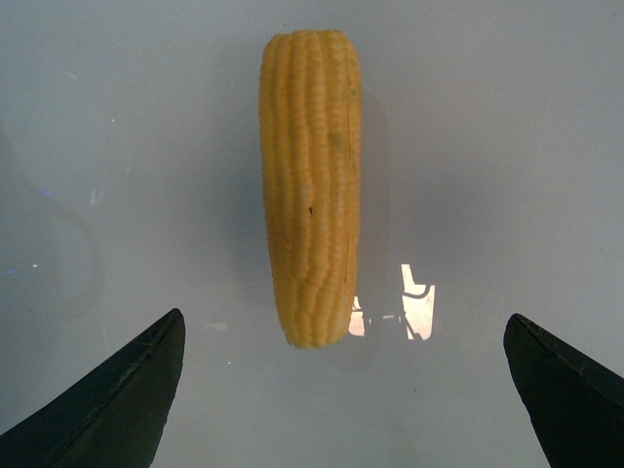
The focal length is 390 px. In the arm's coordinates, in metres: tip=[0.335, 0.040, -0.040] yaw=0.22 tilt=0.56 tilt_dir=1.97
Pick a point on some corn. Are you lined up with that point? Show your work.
Corn: pixel (309, 184)
Where the gripper would land: (347, 290)
Offset right in the image ~ -0.017 m
Offset up in the image ~ 0.048 m
Image right, in the arm's axes = (cos(yaw), sin(yaw)) = (cos(0.22), sin(0.22)) = (0.976, 0.218)
Image up, in the arm's axes = (-sin(yaw), cos(yaw)) = (-0.218, 0.976)
Move = offset right * image right + offset up * image up = -0.017 * (0.976, 0.218) + 0.048 * (-0.218, 0.976) = (-0.027, 0.043) m
Target = tip + move = (0.335, 0.040) + (-0.027, 0.043) = (0.308, 0.083) m
Length of the move = sqrt((-0.027)**2 + 0.043**2) = 0.051 m
Lined up (within 0.02 m)? 0.051 >= 0.02, so no
